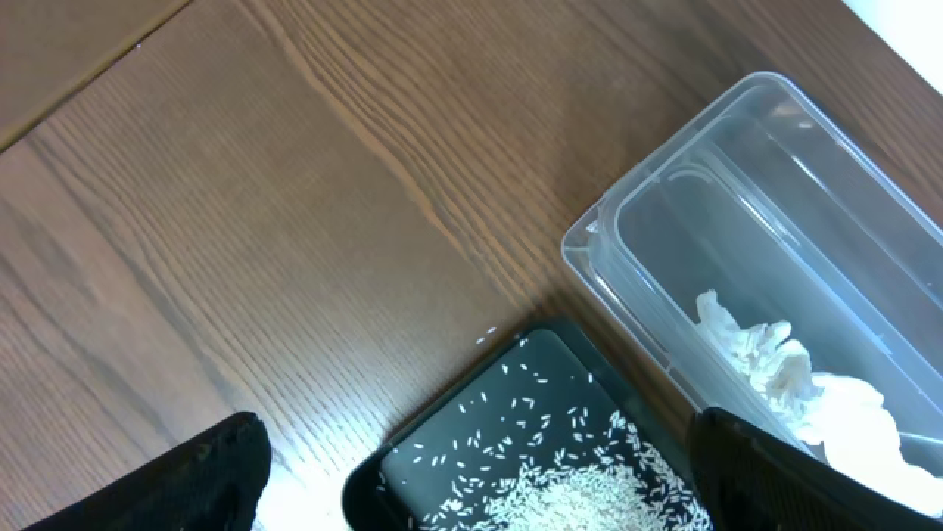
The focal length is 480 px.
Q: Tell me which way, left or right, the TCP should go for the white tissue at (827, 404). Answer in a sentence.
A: In the photo, the white tissue at (827, 404) is found to the right of the gripper.
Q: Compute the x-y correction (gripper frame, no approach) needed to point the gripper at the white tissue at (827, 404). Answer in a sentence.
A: The alignment correction needed for the white tissue at (827, 404) in gripper coordinates is 22.2 cm to the right and 13.6 cm down.
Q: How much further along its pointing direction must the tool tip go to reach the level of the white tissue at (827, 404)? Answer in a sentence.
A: Along where the gripper points, the separation between its tips and the white tissue at (827, 404) is 15.9 cm.
